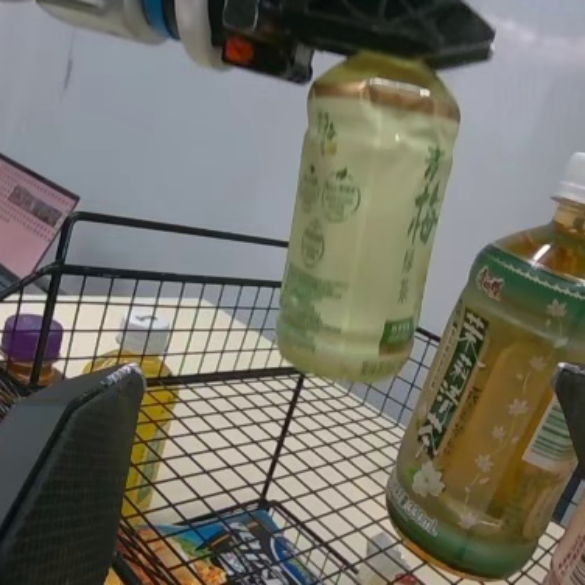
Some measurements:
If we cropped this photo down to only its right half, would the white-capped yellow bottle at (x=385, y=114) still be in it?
yes
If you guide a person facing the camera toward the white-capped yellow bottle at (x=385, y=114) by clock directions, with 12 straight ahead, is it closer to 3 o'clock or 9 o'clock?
9 o'clock
